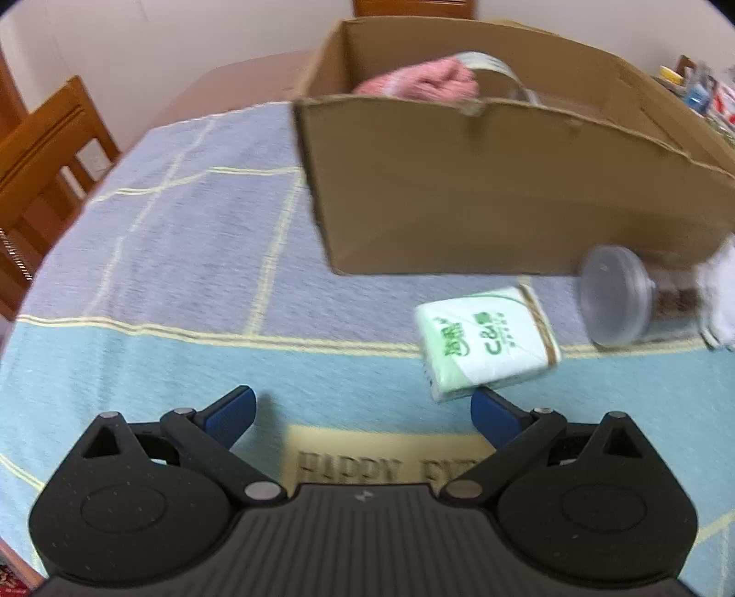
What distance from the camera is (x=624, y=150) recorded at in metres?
0.098

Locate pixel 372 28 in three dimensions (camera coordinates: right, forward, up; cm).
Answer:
(0.7, 22.3, 24.3)

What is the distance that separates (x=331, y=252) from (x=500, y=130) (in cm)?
10.3

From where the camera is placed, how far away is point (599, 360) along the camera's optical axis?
153 mm

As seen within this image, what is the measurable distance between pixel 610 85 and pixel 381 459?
39.9 cm

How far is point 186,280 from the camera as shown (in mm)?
198

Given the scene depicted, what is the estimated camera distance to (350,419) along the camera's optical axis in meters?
0.149

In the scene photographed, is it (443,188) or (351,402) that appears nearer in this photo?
(443,188)

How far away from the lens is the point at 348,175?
0.132 metres

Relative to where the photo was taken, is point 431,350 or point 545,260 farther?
point 545,260

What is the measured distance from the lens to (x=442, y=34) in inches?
8.79

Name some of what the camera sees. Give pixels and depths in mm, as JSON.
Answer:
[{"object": "checked table mat", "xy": [183, 230], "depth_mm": 225}, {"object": "pink sock", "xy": [423, 81], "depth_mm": 157}, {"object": "green-and-white tissue pack", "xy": [485, 340], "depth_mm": 137}]

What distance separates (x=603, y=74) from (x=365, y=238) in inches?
12.73

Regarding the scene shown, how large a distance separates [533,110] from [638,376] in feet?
0.502

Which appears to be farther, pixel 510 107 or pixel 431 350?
pixel 431 350

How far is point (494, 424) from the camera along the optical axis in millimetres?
114

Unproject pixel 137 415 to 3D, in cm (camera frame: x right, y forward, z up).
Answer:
(-12.3, 15.0, -5.8)

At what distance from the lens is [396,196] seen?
0.138 meters
